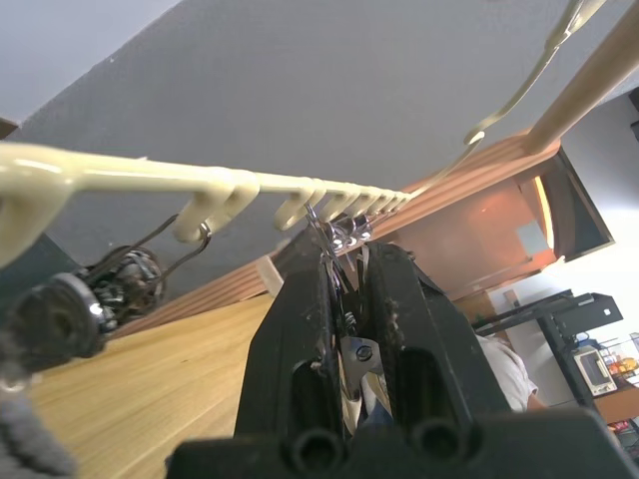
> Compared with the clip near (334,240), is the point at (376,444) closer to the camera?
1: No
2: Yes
2
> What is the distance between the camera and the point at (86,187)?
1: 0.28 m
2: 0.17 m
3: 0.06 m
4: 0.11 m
3
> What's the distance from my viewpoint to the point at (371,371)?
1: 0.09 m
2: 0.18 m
1
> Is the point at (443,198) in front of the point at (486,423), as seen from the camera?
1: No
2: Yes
1
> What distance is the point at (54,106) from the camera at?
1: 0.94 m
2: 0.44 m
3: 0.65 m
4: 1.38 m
1
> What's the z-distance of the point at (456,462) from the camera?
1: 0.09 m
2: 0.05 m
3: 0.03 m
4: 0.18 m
2
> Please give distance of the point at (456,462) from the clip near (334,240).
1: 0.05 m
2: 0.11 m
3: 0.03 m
1
